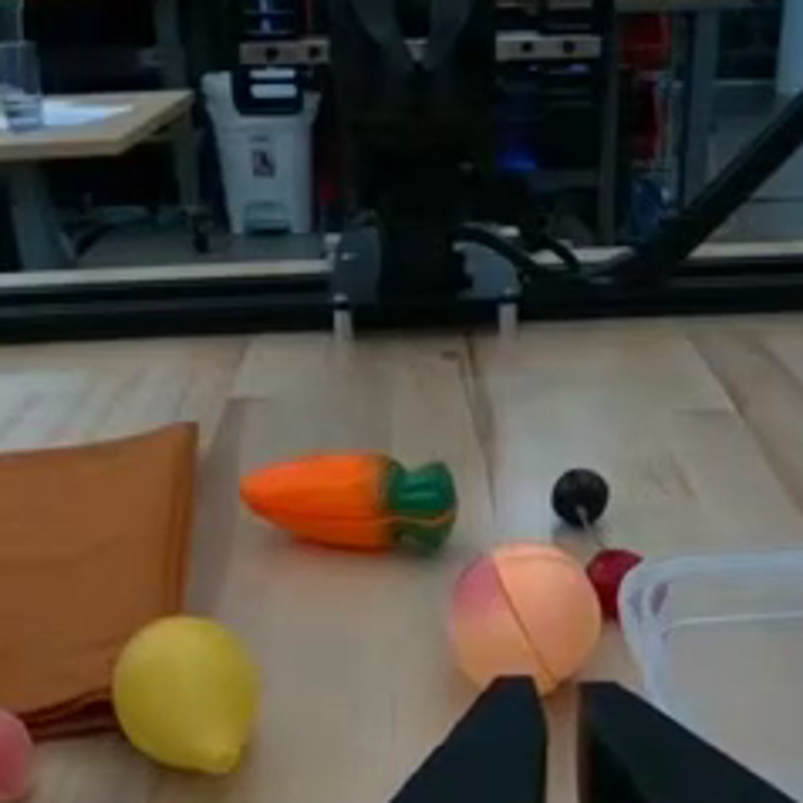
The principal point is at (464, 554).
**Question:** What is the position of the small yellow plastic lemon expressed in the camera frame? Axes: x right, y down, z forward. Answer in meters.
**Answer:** [-0.084, 0.038, 0.326]

